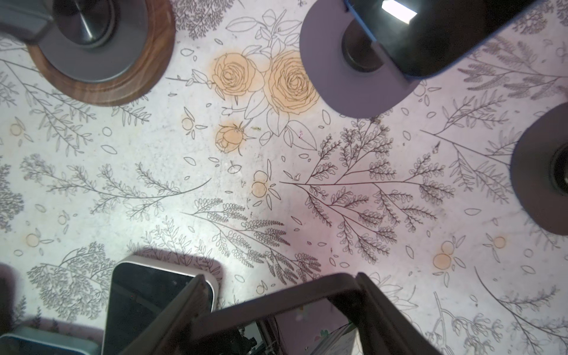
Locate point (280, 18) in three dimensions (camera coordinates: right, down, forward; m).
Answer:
(0.000, -0.096, 0.132)

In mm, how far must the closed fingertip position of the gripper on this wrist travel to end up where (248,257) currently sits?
52

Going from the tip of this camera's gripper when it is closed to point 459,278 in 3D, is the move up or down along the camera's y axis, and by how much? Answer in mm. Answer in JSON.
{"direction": "down", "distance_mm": 21}

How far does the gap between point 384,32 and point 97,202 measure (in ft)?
0.624

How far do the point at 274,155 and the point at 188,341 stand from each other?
0.327ft

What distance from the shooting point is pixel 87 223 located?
0.459ft

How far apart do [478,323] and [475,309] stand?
10 mm

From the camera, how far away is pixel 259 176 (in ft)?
0.453

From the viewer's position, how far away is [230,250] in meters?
0.141

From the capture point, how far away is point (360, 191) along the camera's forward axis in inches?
5.47

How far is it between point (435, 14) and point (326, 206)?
10.5cm

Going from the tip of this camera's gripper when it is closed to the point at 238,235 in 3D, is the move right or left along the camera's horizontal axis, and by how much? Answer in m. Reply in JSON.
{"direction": "left", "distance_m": 0.029}

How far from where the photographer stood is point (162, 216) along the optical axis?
5.50 inches

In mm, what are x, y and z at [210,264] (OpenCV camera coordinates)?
(-50, 61, 142)

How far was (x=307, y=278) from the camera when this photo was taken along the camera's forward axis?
5.60 inches

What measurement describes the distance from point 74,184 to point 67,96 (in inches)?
2.21

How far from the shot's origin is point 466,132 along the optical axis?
0.449 feet

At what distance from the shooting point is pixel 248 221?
140 mm

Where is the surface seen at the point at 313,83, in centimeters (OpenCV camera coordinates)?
(2.2, -5.6, 13.4)

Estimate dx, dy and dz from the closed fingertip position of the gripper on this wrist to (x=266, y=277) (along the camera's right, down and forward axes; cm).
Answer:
(-0.9, 2.0, 4.8)

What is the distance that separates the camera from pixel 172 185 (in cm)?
13.8

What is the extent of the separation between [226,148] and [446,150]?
152 mm
